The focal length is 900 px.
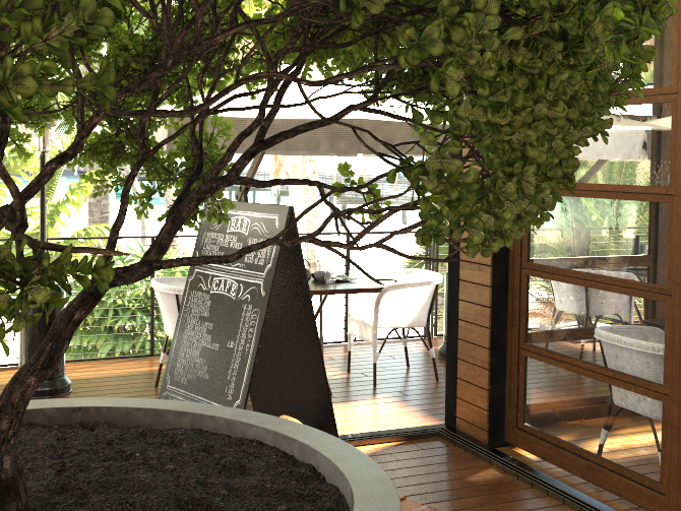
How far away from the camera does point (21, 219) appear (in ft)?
3.55

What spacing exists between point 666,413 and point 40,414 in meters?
2.79

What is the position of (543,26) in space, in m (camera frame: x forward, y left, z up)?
(1.01, -0.23, 0.26)

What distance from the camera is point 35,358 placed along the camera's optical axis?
1.89m

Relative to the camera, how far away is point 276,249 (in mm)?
4454

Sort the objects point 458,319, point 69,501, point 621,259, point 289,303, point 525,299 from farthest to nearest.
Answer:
point 458,319 → point 525,299 → point 289,303 → point 621,259 → point 69,501

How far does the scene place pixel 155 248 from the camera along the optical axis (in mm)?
1974

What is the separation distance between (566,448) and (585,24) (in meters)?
4.06

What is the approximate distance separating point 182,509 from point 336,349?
5764mm

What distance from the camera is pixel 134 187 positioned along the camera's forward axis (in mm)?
29434

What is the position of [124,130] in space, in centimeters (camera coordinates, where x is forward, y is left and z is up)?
(302, 74, 43)

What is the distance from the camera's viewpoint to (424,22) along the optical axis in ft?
3.57

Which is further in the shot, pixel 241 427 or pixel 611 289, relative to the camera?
pixel 611 289

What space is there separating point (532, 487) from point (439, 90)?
3.94 meters

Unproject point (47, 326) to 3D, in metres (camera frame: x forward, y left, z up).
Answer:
(6.00, 1.97, -0.48)

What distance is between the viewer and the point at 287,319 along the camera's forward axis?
4.81 meters

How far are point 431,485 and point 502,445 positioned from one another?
0.80 metres

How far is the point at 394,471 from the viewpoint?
15.8 feet

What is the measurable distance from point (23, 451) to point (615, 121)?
3.18 metres

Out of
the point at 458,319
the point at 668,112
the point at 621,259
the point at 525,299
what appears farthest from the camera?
the point at 458,319

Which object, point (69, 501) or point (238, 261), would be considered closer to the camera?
point (69, 501)

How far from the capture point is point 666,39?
4095mm
